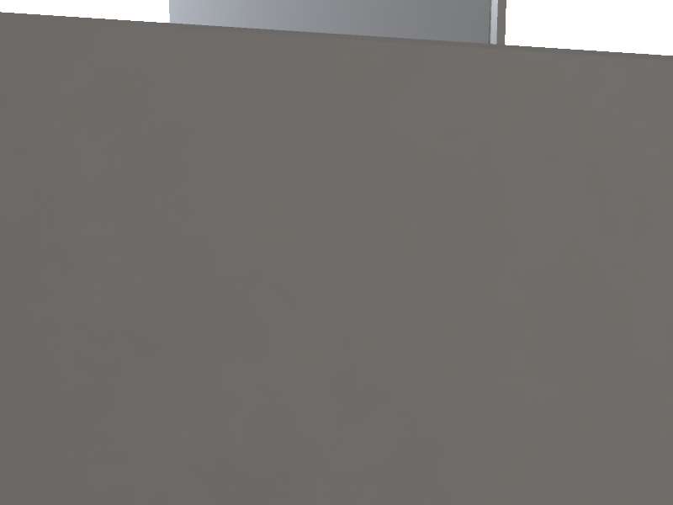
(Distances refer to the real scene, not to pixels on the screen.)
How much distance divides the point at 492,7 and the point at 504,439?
329mm

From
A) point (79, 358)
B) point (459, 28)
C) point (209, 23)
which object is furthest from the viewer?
point (209, 23)

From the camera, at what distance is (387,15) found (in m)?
1.480

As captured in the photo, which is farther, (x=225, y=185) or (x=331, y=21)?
(x=331, y=21)

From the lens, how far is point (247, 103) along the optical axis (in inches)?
54.54

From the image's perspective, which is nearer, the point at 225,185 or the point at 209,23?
the point at 225,185

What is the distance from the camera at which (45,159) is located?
4.784ft

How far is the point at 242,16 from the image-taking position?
1691 millimetres

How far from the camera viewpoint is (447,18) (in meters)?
1.407

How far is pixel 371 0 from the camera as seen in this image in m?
1.497

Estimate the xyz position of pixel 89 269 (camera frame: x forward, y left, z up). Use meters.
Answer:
(1.472, 0.201, -0.014)

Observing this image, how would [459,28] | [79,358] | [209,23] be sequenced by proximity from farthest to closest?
[209,23] → [79,358] → [459,28]

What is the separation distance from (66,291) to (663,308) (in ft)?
1.607

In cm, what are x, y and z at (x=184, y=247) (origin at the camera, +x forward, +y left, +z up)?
(143.7, 12.1, 0.4)

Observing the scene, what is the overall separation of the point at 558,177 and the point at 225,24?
512mm

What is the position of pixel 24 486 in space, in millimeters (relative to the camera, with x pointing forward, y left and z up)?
(1552, 268, -200)

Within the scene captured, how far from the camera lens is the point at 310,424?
4.733 ft

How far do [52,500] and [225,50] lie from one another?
432mm

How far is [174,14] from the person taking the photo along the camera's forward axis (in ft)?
5.946

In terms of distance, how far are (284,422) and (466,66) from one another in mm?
331

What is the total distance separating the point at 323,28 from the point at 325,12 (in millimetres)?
15

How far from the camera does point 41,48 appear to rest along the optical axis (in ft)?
4.698
